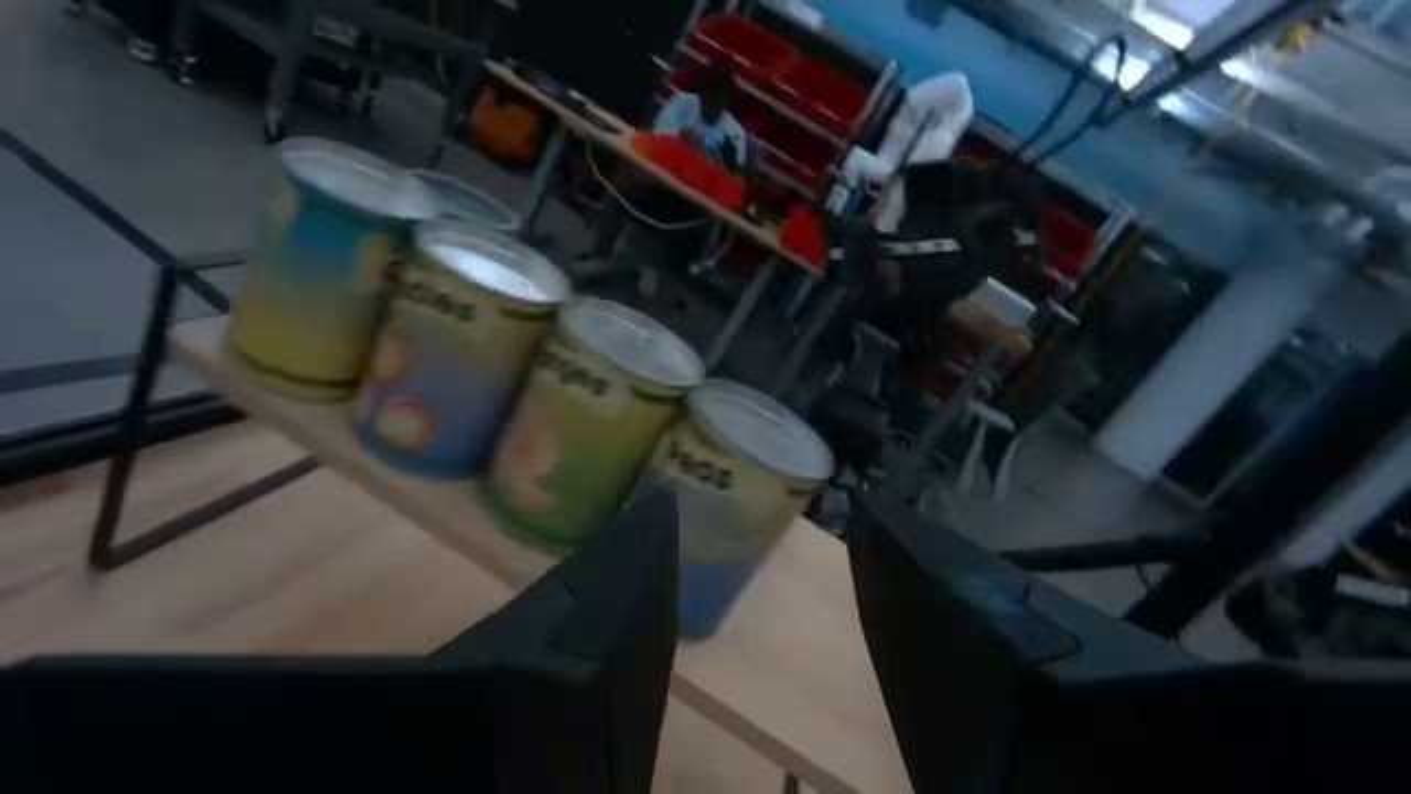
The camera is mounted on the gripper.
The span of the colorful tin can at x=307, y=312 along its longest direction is 11 cm.
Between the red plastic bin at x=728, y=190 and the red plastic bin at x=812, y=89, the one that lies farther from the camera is the red plastic bin at x=812, y=89.
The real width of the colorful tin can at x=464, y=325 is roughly 6 cm.
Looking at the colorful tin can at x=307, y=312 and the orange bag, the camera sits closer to the colorful tin can.
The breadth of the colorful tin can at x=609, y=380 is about 6 cm.
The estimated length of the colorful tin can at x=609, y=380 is 11 cm.
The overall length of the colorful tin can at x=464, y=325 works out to 11 cm.
